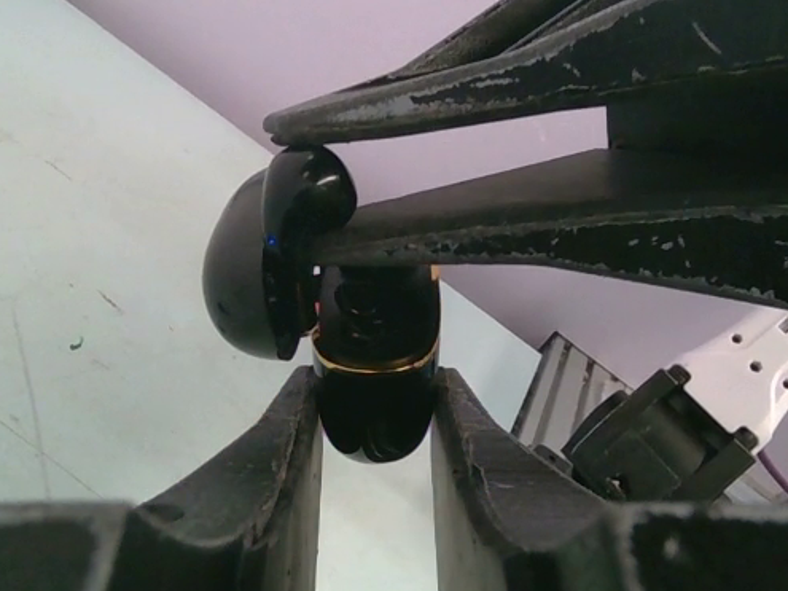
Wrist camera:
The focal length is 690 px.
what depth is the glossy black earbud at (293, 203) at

It's 10.6 cm away.

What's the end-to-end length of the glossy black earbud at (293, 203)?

Somewhere around 3.4 cm.

